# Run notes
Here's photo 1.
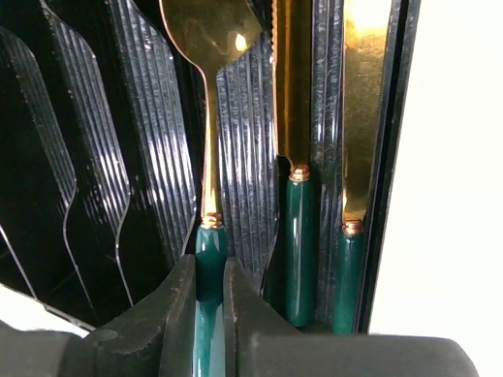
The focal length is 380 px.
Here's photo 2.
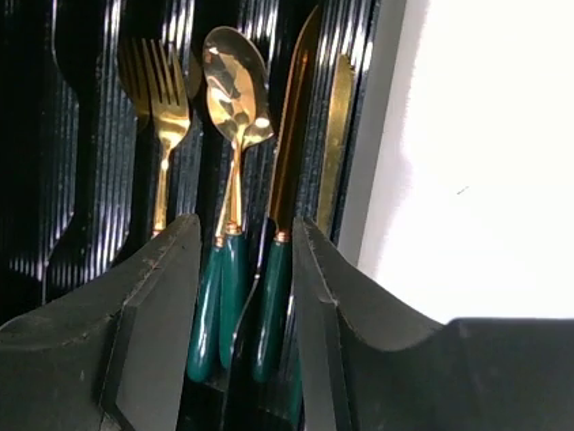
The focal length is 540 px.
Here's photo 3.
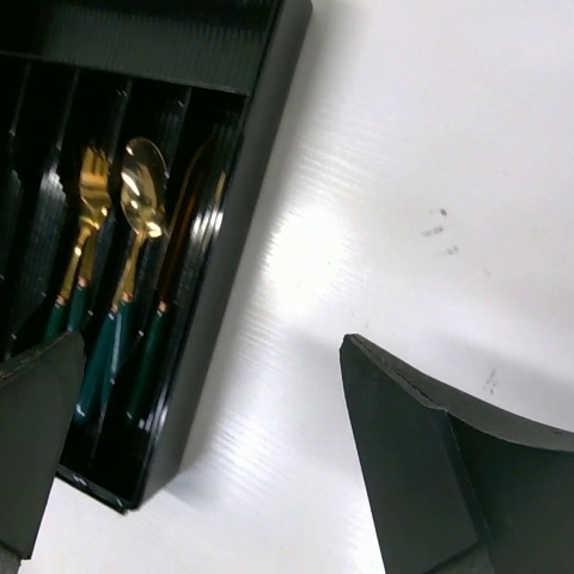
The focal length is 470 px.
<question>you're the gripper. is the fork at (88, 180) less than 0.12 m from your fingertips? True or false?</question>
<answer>false</answer>
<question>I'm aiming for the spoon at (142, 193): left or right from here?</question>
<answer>Hmm, left.</answer>
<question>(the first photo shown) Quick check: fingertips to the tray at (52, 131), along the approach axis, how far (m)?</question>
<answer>Around 0.10 m to go.</answer>
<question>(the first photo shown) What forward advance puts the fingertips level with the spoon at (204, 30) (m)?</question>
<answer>Close to 0.04 m.</answer>
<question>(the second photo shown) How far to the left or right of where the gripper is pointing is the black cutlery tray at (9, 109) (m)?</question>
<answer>My estimate is 0.14 m left.</answer>
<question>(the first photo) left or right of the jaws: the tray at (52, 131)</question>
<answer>I'm going with left.</answer>
